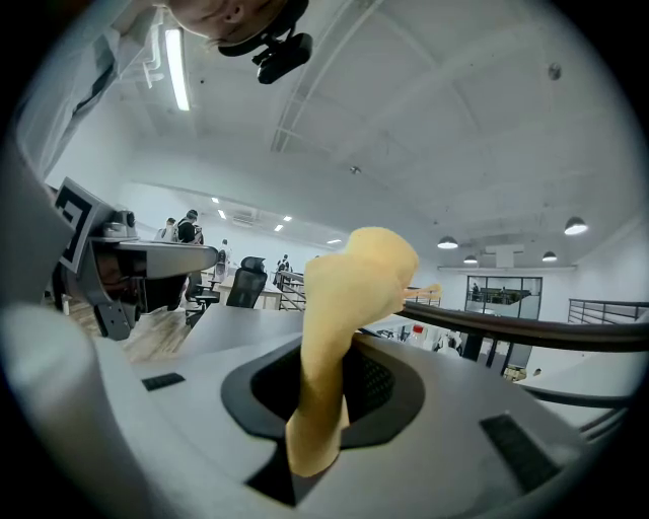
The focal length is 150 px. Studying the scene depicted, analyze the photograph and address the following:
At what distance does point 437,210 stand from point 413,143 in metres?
2.432

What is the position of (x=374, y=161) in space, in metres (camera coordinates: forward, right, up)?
(2.838, 1.035, 2.001)

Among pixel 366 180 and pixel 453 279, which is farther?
pixel 453 279

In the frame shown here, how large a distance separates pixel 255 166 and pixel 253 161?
0.372 feet

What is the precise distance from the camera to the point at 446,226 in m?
4.330

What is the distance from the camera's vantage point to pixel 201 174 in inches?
84.50

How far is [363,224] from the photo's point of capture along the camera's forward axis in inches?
148.85

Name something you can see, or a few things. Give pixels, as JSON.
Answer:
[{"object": "cloth", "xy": [339, 335]}]

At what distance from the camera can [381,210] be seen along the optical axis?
3.905 m

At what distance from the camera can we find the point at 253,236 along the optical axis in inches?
224.67

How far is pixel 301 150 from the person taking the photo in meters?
2.790

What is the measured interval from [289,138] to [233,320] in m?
3.104

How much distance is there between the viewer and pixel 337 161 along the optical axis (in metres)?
3.030

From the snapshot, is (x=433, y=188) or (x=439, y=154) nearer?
(x=439, y=154)

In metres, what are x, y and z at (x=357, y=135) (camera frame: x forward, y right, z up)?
(2.270, 0.568, 2.157)

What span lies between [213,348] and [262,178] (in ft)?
9.876

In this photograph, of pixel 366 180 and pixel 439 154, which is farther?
pixel 366 180

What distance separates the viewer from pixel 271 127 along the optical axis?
6.786 feet
